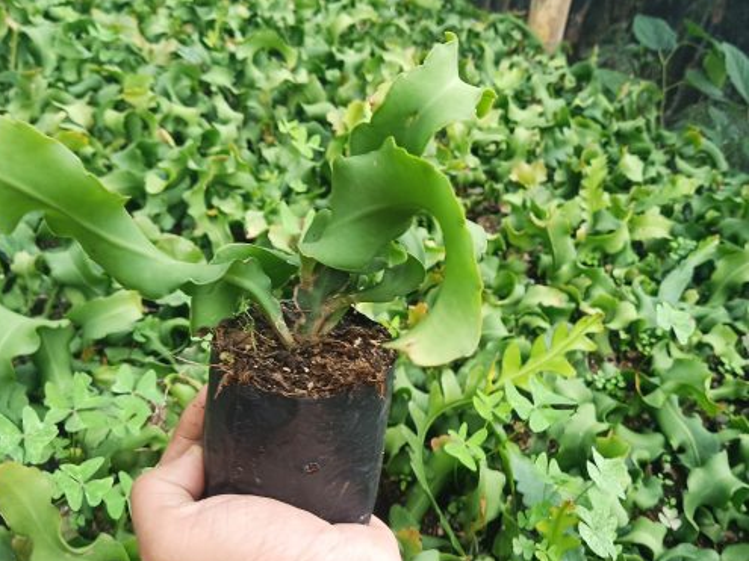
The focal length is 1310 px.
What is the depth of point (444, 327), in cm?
46.9
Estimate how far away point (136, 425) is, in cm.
66.1
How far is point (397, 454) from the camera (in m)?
0.728
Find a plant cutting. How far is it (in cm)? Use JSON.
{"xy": [256, 289], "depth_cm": 51.6}
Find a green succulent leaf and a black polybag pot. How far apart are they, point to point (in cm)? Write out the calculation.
Green succulent leaf: pixel (23, 183), depth ≈ 47.9 cm
Black polybag pot: pixel (297, 446), depth ≈ 52.5 cm
Offset in the image plane ≈ 14.2 cm
Depth offset = 52.5 - 47.9 = 4.6 cm
Straight-line distance = sqrt(offset in the image plane^2 + depth offset^2) = sqrt(14.2^2 + 4.6^2) = 14.9 cm
